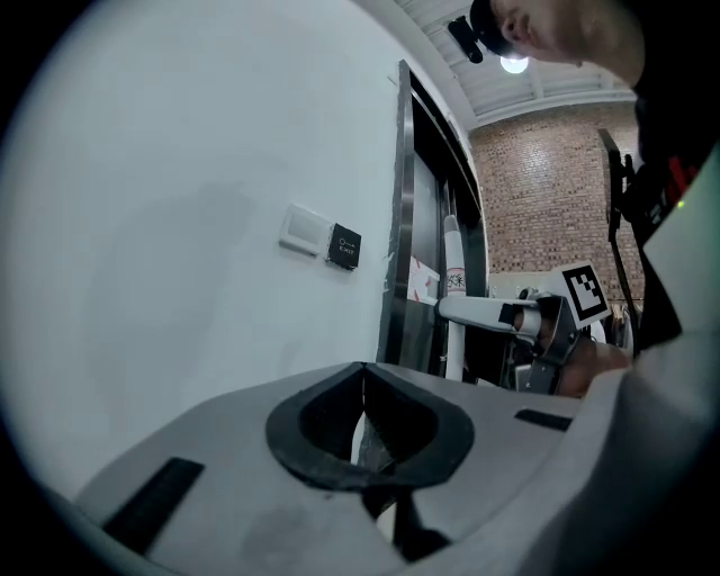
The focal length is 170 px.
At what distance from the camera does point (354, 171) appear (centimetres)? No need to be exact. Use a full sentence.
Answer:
The distance between the lens and point (354, 171) is 42 centimetres.
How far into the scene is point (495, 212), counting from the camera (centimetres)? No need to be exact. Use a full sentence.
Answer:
Relative to the camera, point (495, 212) sits at a depth of 199 centimetres.
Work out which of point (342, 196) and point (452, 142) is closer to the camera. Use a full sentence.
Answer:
Of point (342, 196) and point (452, 142), the lower depth value goes to point (342, 196).
